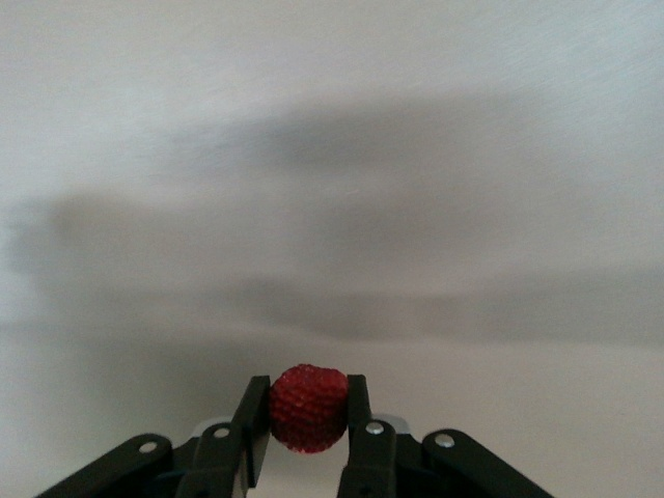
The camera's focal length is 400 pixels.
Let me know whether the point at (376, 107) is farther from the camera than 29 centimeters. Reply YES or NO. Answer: NO
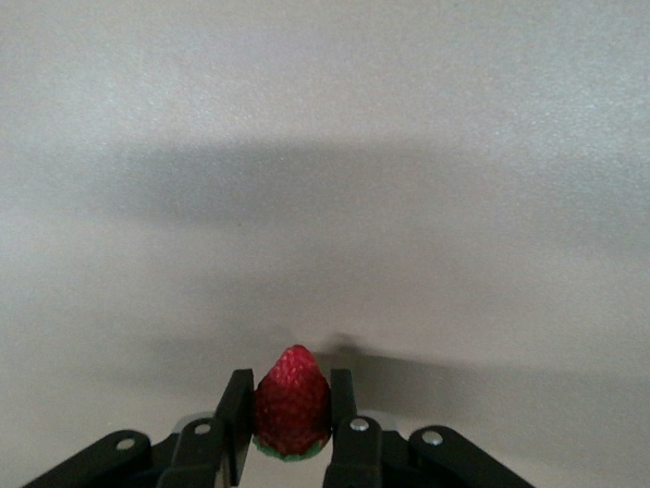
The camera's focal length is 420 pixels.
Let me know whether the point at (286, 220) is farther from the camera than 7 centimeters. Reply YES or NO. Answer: YES
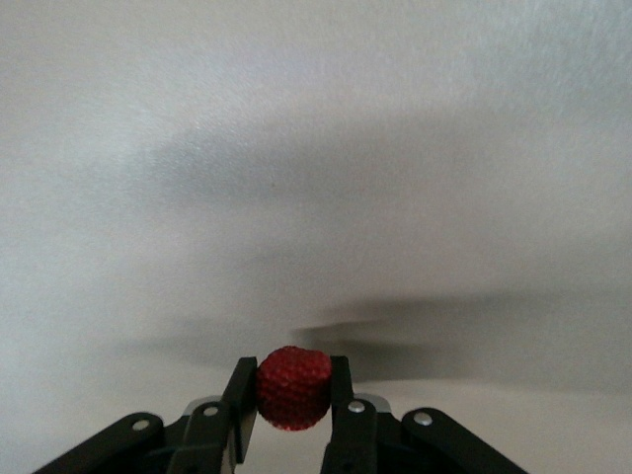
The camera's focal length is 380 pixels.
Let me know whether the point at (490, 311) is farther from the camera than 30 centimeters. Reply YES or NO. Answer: NO
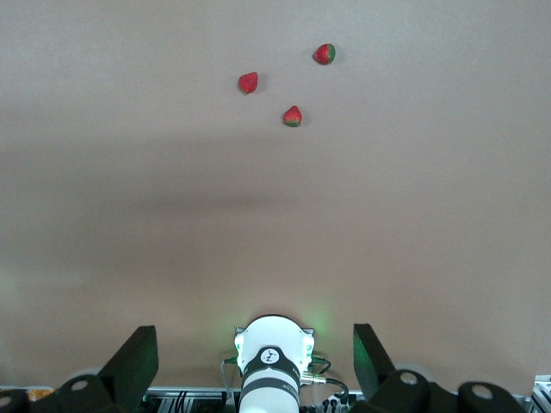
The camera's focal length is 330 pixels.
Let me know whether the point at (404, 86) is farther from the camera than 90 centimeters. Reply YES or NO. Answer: NO
